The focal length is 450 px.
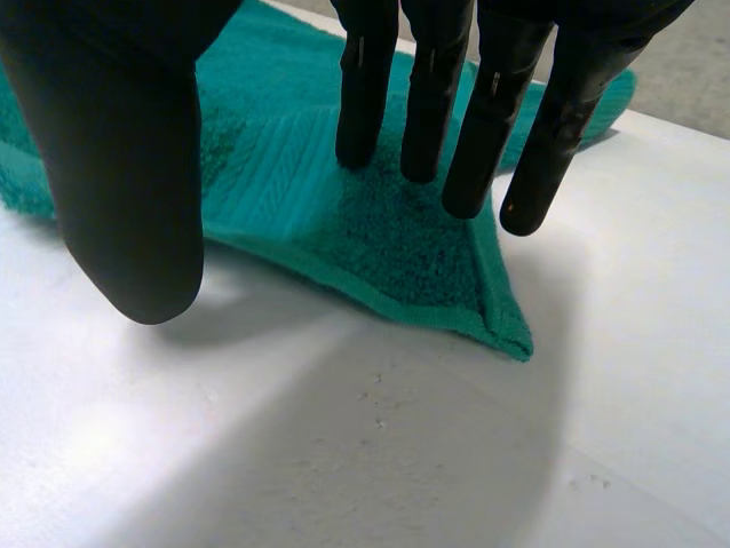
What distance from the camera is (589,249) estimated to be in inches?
7.45

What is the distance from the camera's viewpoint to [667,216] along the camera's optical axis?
243 millimetres

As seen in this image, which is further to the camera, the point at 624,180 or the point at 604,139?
the point at 604,139

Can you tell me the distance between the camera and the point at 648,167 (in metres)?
0.317

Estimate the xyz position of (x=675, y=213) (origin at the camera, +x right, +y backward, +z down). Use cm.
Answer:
(17.2, -24.9, -3.4)

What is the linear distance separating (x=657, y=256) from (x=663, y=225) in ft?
0.145

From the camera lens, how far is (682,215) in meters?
0.248

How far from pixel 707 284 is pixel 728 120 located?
0.423 m

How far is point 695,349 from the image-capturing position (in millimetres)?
148

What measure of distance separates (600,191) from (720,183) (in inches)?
5.61

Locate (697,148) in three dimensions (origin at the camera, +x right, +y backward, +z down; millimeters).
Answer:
(305, -410, -115)

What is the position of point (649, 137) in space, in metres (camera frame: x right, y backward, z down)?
(0.254, -0.401, -0.122)

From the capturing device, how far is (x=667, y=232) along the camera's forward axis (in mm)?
222

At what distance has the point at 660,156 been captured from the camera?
351 mm

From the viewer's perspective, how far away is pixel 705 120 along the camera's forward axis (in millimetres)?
493

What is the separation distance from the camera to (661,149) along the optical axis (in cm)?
37.5

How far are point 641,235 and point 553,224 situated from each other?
1.86 inches

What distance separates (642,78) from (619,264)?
44.5cm

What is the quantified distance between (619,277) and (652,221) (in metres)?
0.079
